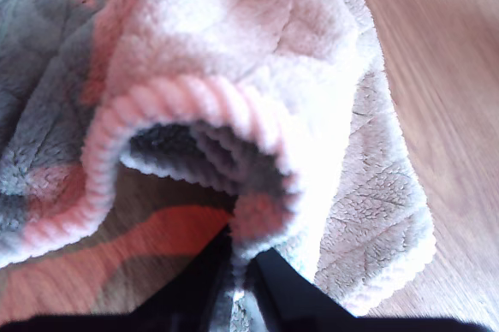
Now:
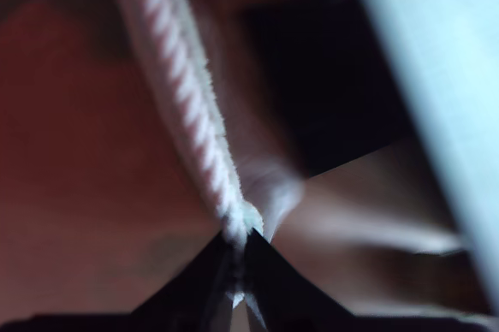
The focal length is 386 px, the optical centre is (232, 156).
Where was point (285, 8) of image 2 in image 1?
out of view
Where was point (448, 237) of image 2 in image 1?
out of view
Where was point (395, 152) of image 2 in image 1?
out of view
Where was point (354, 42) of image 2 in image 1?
out of view
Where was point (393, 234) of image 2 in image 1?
out of view
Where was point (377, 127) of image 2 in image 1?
out of view
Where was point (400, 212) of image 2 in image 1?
out of view
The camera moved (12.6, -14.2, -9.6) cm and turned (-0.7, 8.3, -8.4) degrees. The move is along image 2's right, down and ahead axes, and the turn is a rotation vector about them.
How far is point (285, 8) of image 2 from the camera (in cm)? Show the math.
Same point in image 1: out of view, so can't triangulate
Estimated depth ≈ 43.6 cm
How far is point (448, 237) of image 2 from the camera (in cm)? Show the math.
Same point in image 1: out of view, so can't triangulate
Estimated depth ≈ 50.3 cm
